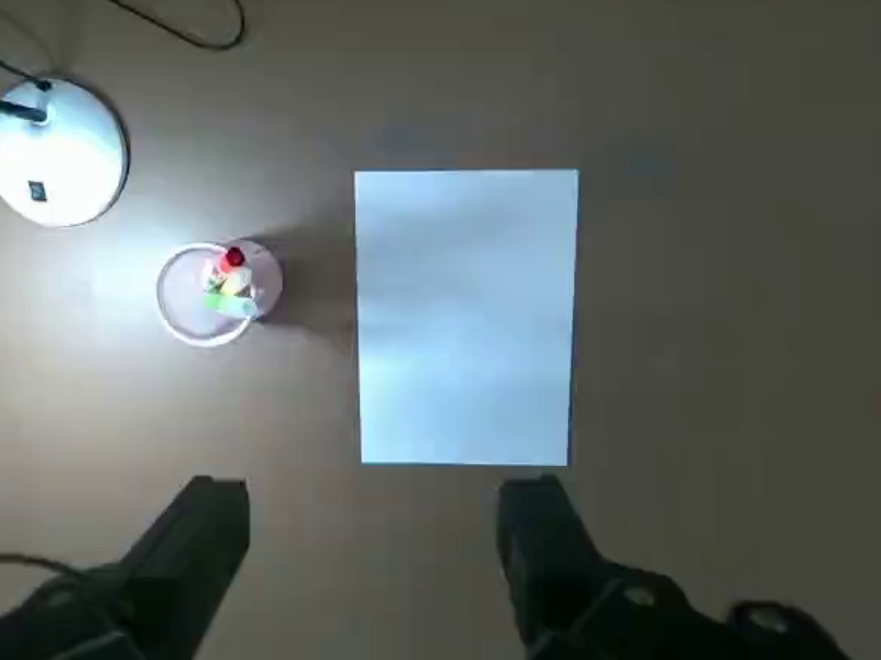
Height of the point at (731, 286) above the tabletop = 0.0 cm
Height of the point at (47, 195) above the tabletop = 2.4 cm
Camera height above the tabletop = 57.5 cm
